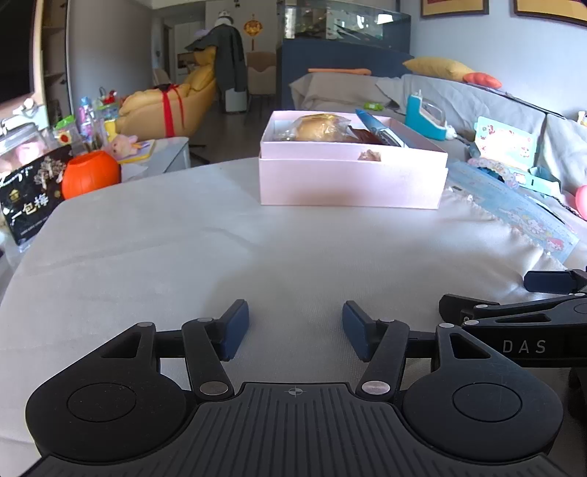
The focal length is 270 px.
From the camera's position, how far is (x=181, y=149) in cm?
89.5

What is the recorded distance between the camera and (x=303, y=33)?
1.551 meters

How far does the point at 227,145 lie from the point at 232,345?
243.8 centimetres

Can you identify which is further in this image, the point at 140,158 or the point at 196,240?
the point at 140,158

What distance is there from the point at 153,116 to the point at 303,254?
5.539 feet

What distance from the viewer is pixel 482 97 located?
0.904 metres

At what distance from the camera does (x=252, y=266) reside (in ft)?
0.664

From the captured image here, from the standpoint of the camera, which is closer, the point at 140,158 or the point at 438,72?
the point at 140,158

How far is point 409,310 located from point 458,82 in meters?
1.442

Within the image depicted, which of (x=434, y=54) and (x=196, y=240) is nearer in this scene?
(x=196, y=240)

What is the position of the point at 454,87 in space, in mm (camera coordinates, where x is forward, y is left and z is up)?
(1070, -818, 795)

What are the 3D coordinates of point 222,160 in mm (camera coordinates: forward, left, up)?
(1953, 540, 610)

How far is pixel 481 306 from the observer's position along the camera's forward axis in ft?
0.397

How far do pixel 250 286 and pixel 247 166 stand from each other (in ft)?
0.778

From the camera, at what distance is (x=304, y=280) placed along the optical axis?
0.190 m

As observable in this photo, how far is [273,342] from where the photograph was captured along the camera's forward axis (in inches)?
5.83

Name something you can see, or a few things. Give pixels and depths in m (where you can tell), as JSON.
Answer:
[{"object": "orange pumpkin pot", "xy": [90, 176], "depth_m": 0.444}, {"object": "white-clothed table", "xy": [183, 264], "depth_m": 0.201}, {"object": "pink box", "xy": [349, 180], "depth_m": 0.262}, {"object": "wrapped bun", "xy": [321, 127], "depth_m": 0.321}, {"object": "brown packet", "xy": [363, 136], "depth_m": 0.326}, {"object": "black snack bag", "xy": [28, 202]}]

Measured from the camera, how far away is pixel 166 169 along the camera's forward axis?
72.9 cm
